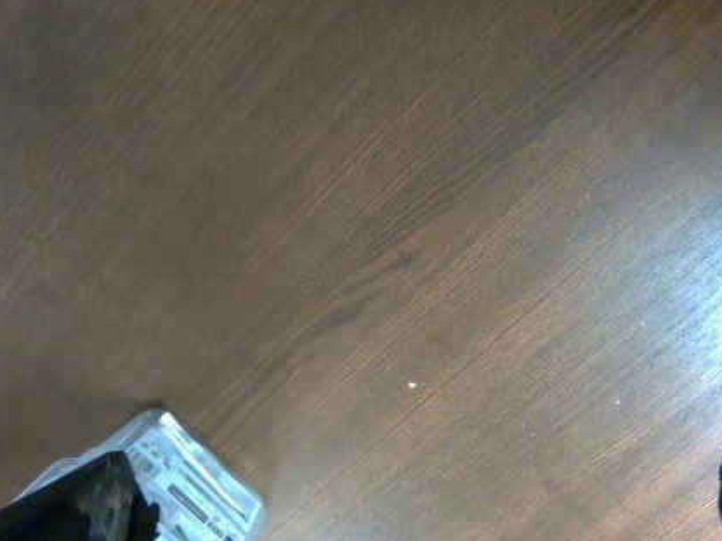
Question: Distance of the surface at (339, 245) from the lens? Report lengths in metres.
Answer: Somewhere near 0.356 m.

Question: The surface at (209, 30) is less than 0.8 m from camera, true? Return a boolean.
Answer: True

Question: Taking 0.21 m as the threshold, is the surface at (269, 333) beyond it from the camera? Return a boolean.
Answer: True

